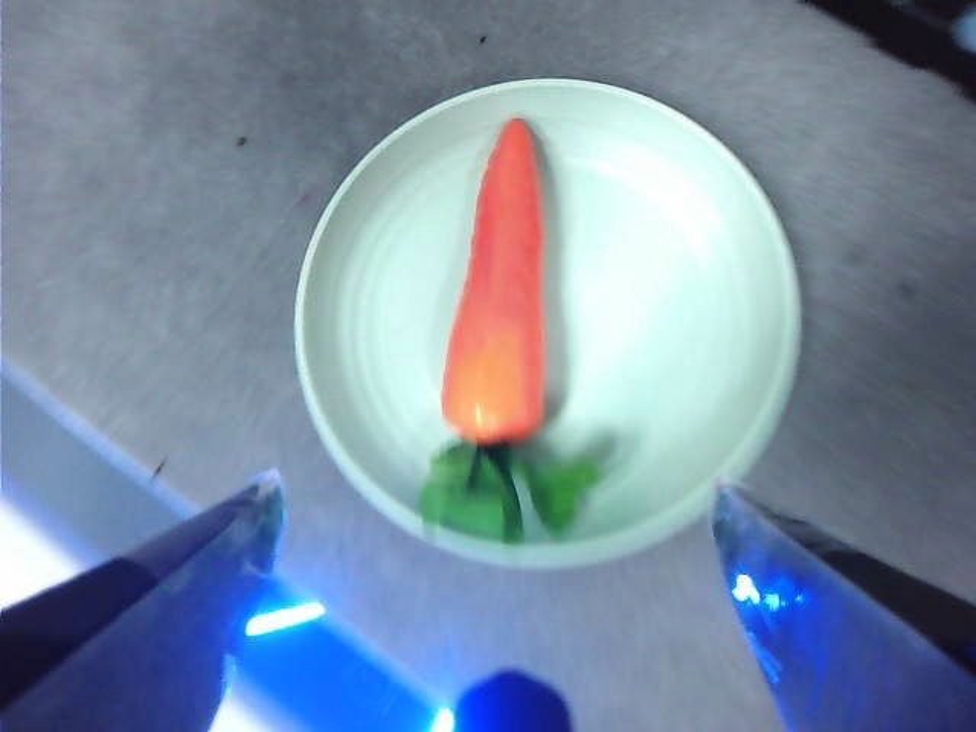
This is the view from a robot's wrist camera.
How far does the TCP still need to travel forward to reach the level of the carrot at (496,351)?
12.5 cm

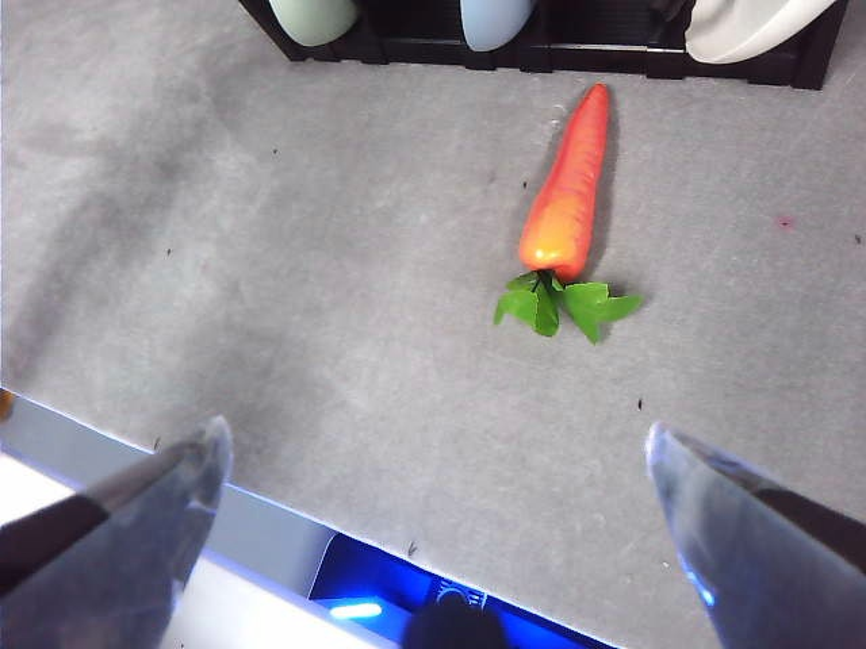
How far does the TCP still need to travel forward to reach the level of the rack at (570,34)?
34.4 cm

